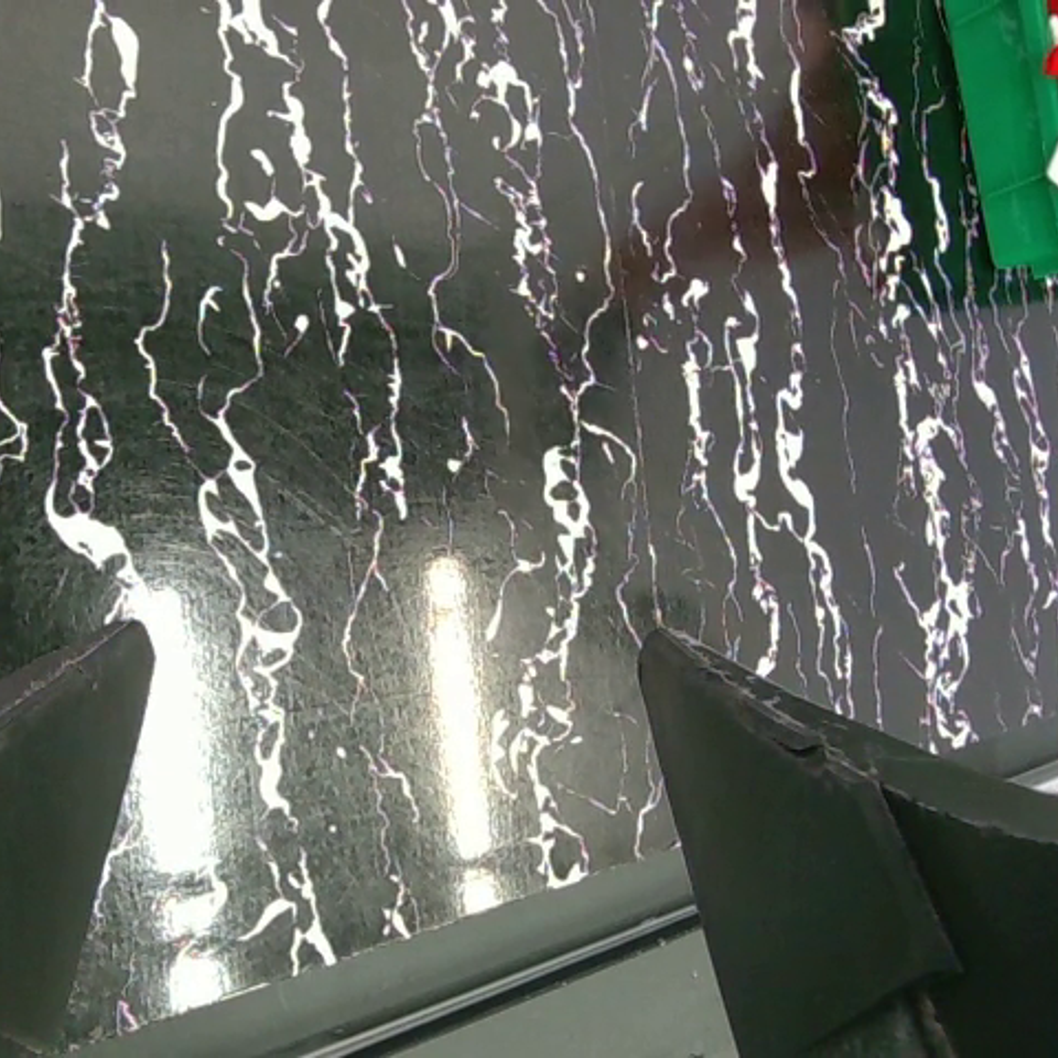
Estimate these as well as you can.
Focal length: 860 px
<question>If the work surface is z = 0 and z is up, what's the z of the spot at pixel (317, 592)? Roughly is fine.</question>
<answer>Around 0 inches.</answer>
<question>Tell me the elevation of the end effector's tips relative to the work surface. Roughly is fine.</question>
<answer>Around 7 inches.</answer>
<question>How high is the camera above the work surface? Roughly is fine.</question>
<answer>Around 13 inches.</answer>
